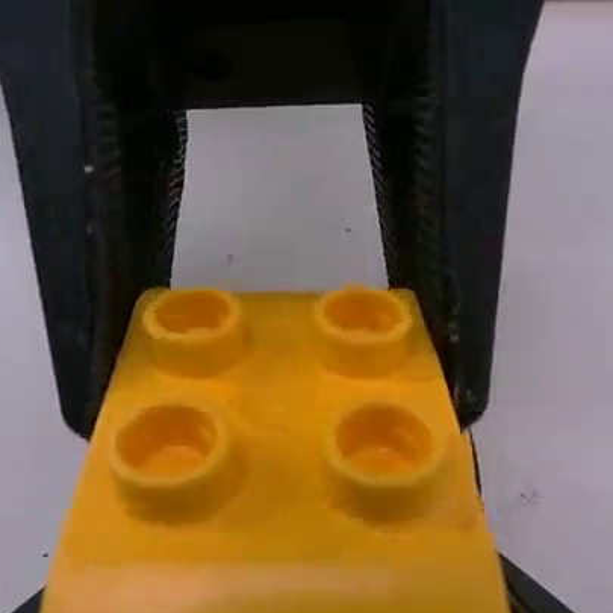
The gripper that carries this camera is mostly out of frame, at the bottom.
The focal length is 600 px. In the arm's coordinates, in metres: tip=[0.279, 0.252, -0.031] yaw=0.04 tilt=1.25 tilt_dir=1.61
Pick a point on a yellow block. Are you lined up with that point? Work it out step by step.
Yellow block: at (274, 532)
Where the gripper would land, going straight down: (296, 587)
Error right in the image ≈ -0.002 m
Error up in the image ≈ -0.013 m (measured parallel to the ground, though from here the point appears above the landing spot)
Image right, in the arm's axes = (cos(yaw), sin(yaw)) = (cos(0.04), sin(0.04)) = (0.999, 0.040)
Image up, in the arm's axes = (-sin(yaw), cos(yaw)) = (-0.040, 0.999)
Move = error right · image right + error up · image up = -0.002 · (0.999, 0.040) + (-0.013) · (-0.040, 0.999) = (-0.001, -0.013) m
Goal = tip + move = (0.279, 0.252) + (-0.001, -0.013) = (0.278, 0.239) m
Distance to move = √((-0.001)² + (-0.013)²) = 0.013 m
Lined up (within 0.02 m)? 0.013 < 0.02, so yes
